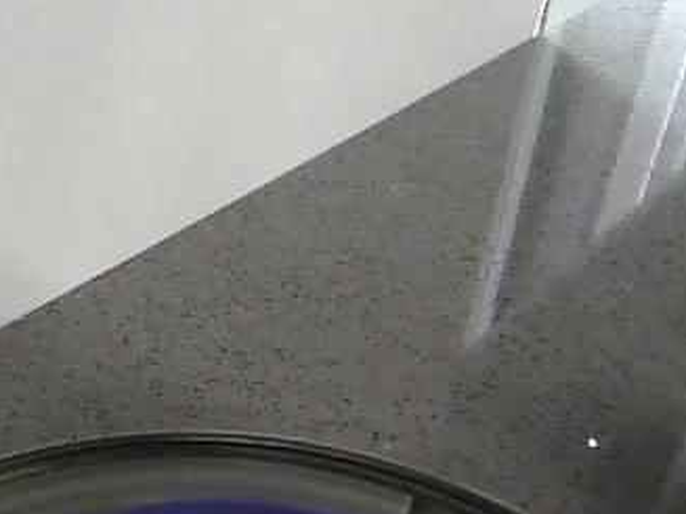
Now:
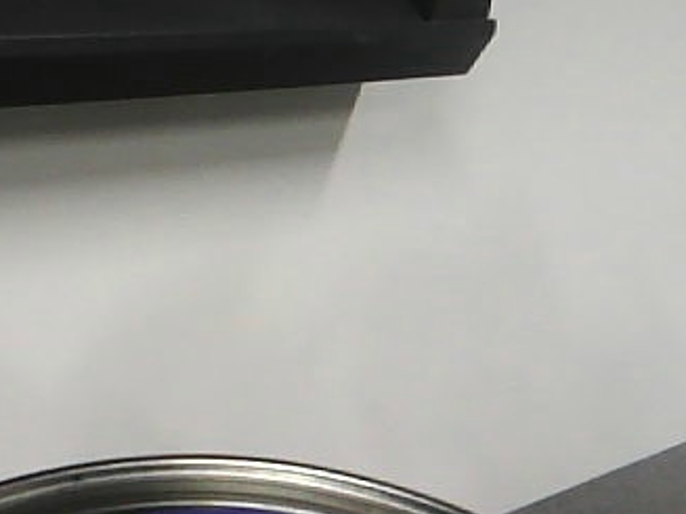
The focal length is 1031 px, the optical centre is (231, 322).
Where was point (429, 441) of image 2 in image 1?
[225, 67]
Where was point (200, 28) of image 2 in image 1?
out of view
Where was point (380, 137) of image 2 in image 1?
out of view
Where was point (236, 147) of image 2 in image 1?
out of view
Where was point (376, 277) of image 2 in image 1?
out of view
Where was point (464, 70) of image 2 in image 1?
out of view
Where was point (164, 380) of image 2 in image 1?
out of view
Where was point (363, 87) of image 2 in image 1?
out of view
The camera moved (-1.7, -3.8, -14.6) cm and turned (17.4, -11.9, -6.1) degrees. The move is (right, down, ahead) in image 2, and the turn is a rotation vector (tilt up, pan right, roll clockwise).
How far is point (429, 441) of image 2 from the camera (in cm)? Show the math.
In image 1: (225, 67)
Lens distortion: small
Corrected for the turn = (225, 67) rotated by (-17.4, 11.9, 6.1) degrees = (451, 396)
Shift in y = 396 - 441 = -45 px
Pixels from centre = 396 - 322 = 74 px
Depth = (focal length * move down - pixels from centre * move ahead) / shift = (1031 * (-3.8) - 74 * (-14.6)) / (-45) = (-3917.8 - (-1080.4)) / (-45) = -2837.4 / (-45) = 63.1 cm
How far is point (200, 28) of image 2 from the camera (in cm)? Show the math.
In image 1: out of view, so can't triangulate
Depth: about 36.2 cm
